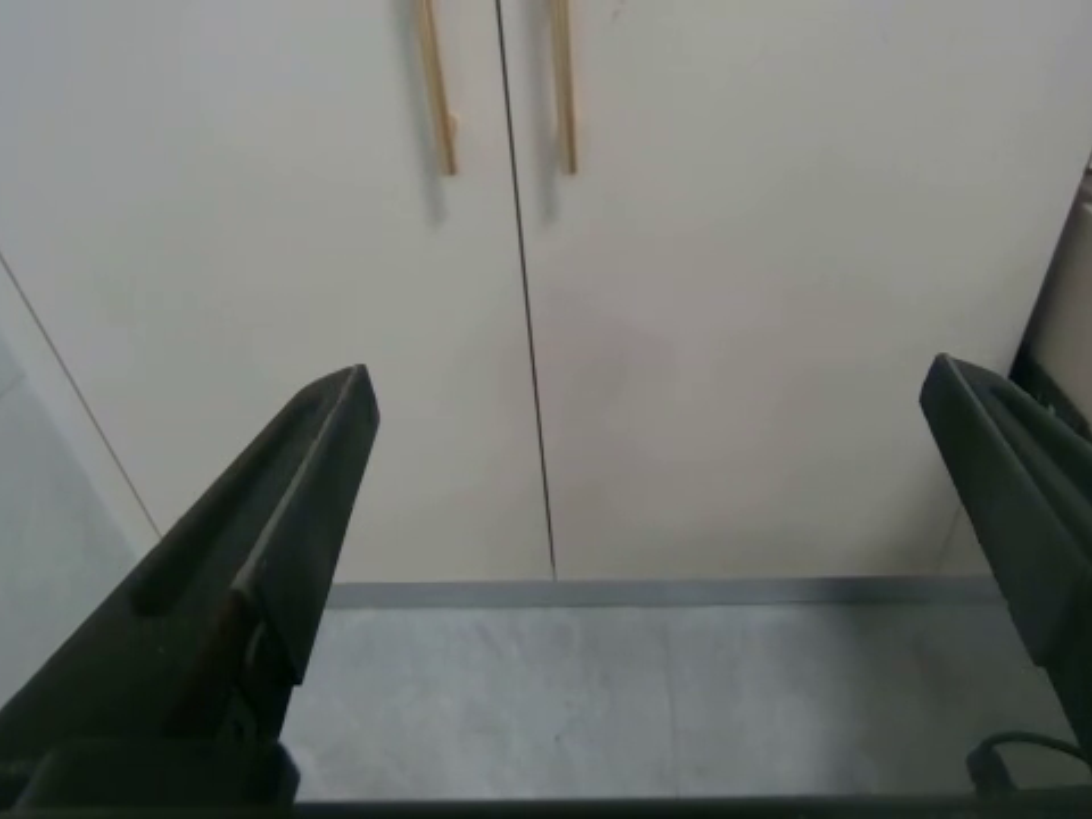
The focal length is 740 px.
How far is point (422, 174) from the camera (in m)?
0.510
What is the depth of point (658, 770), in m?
0.712
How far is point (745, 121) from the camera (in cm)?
49.1
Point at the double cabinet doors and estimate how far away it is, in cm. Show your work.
Position in the image: (786, 271)
Edge pixels: (23, 290), (1038, 290)
Size in pixels = 1038 - 23 = 1015 px
Actual size: about 78.0 cm
Depth = focal length * actual size / size in pixels = 740 * 78.0 / 1015 = 56.9 cm
